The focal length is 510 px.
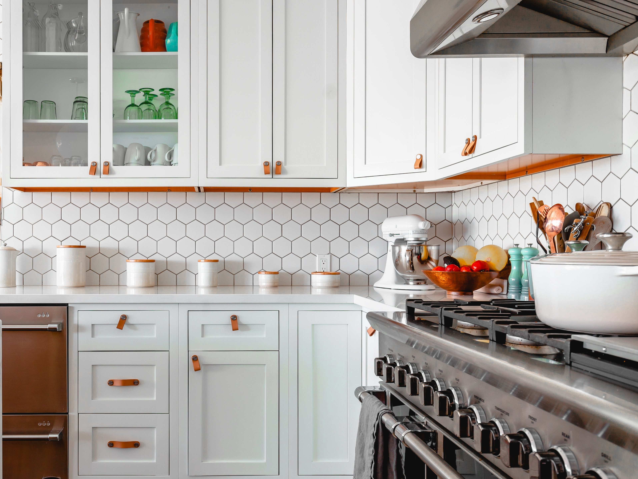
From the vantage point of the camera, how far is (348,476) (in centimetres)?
214

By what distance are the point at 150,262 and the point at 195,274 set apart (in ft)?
0.89

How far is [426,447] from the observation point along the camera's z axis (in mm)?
909

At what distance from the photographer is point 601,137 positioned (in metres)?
1.47

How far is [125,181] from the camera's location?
92.8 inches

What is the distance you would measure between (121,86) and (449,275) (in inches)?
68.5

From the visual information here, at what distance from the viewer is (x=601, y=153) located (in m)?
1.47

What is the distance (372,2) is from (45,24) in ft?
5.12

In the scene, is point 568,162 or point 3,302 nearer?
point 568,162

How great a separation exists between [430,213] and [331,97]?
844 mm

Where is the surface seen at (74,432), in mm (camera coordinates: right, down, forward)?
(-1002, 789, 2060)

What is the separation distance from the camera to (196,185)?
237 cm

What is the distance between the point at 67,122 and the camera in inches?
94.5

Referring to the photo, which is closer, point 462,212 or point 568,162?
point 568,162

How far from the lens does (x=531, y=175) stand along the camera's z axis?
6.52 ft

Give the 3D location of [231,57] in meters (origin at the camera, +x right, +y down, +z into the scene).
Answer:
(-0.41, -0.85, 2.36)

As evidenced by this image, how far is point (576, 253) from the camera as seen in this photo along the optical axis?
2.75 ft

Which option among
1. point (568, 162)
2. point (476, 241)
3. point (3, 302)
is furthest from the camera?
point (476, 241)

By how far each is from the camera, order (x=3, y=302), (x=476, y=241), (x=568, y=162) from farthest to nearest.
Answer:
(x=476, y=241)
(x=3, y=302)
(x=568, y=162)

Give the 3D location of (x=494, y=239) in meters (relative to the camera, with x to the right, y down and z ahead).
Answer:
(0.78, 0.00, 2.30)

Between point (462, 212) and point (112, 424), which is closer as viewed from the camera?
point (112, 424)

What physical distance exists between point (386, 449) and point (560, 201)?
3.63 ft

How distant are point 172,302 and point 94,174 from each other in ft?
2.47
